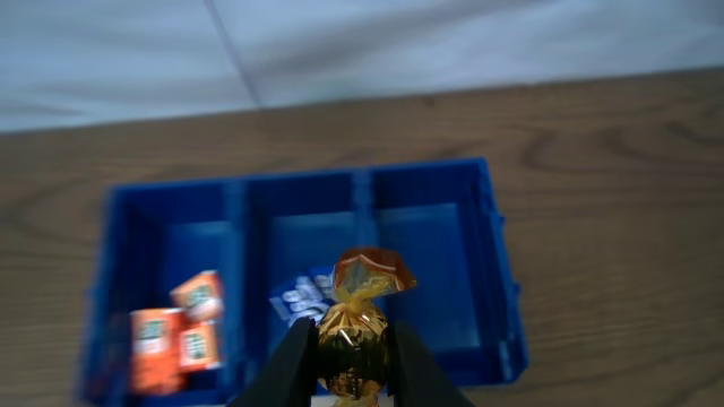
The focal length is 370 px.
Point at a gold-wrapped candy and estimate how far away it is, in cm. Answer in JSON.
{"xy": [373, 275], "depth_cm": 9.2}
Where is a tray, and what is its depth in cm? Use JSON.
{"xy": [325, 215], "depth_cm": 36.2}
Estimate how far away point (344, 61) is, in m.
0.358
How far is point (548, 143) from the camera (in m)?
0.396
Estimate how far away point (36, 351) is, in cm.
32.4
